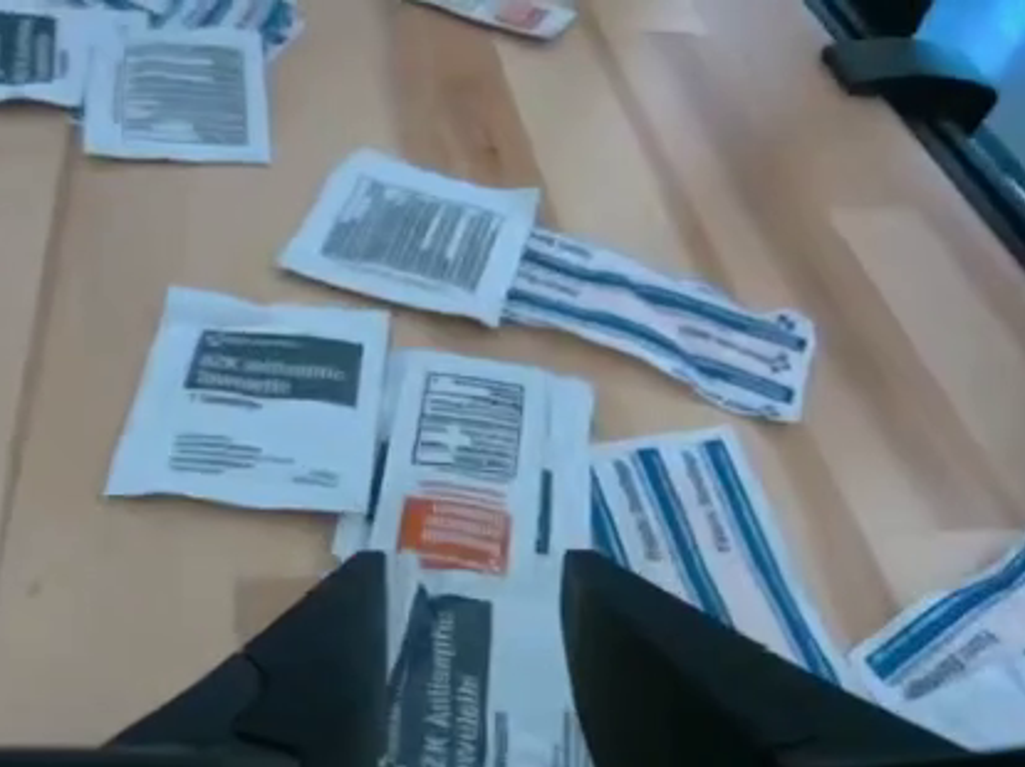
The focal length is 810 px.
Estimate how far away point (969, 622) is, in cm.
16.0
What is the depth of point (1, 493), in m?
0.154
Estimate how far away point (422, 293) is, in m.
0.195
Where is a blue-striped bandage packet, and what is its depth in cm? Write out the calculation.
Location: (734, 350)
Edges: (515, 280), (809, 377)
Span in pixels = √((809 − 515)² + (377 − 280)²) = 310 px
Real span ≈ 7.6 cm
Distance from the camera = focal length × real span ÷ span in pixels = 810 × 7.6 ÷ 310 = 19.9 cm
